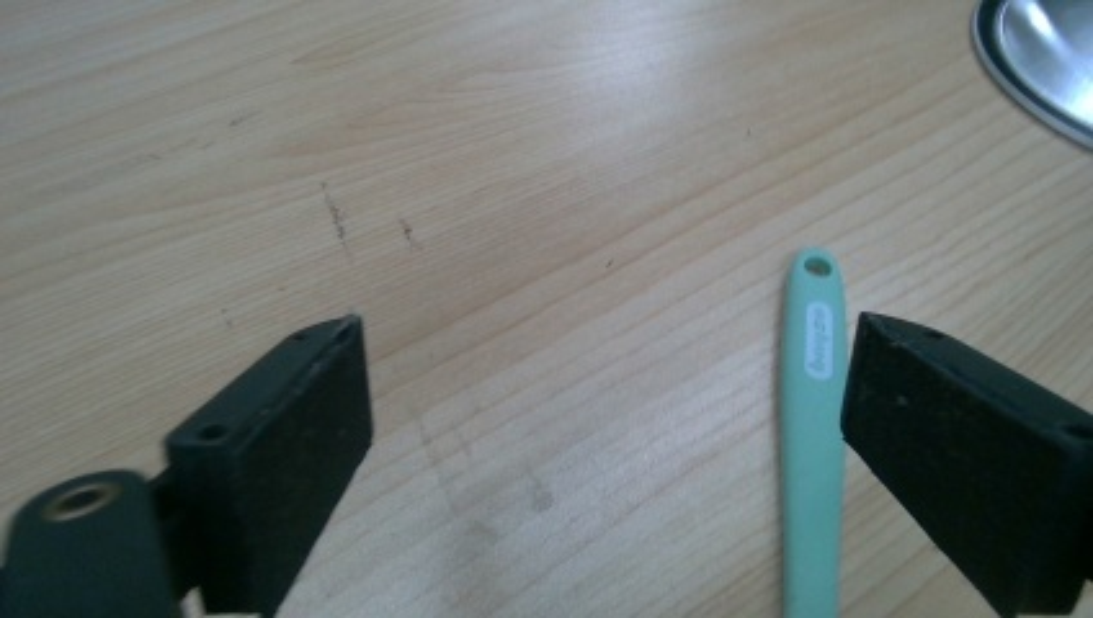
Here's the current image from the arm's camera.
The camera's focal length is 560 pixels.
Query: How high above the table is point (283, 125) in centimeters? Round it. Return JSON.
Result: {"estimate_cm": 0}
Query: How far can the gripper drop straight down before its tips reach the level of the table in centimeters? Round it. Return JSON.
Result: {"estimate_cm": 5}
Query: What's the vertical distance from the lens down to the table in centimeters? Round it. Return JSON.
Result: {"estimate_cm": 15}
